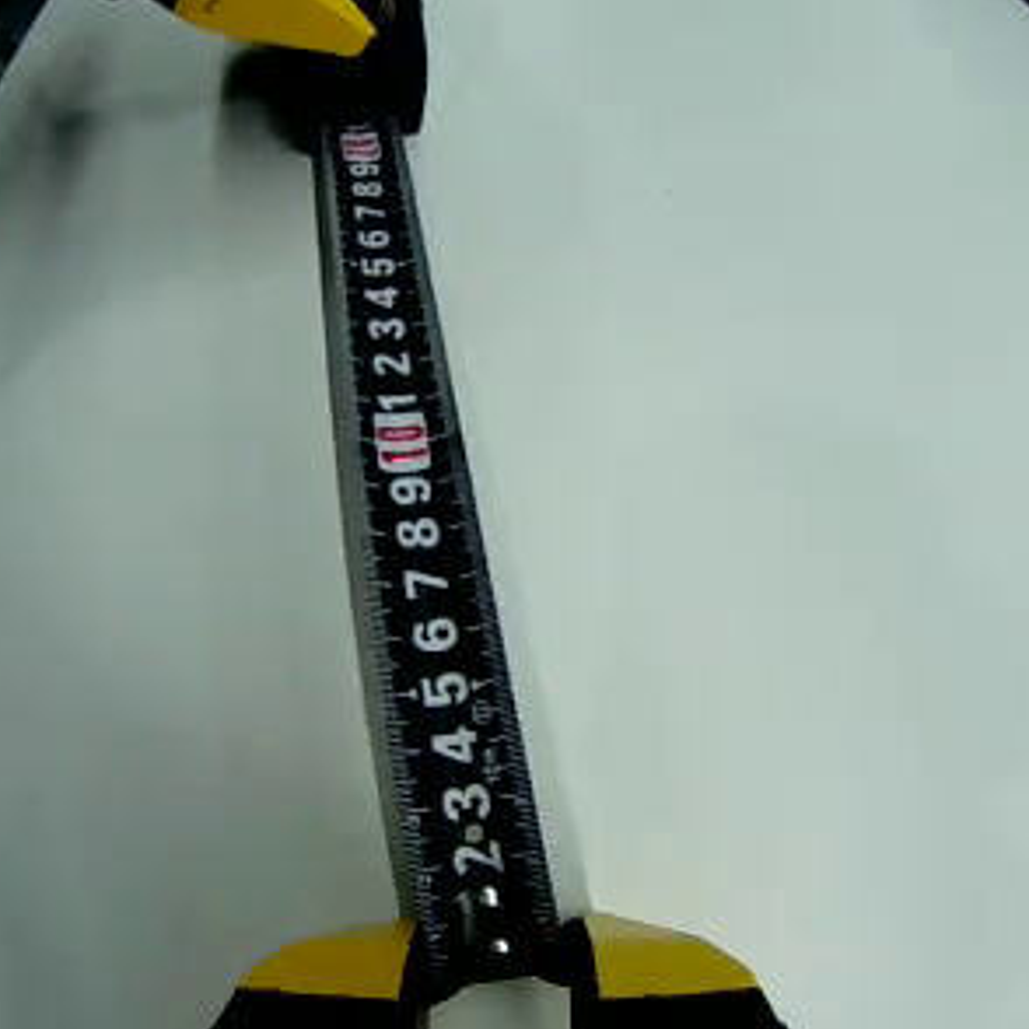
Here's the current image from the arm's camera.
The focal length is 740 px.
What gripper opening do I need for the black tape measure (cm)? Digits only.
2.6
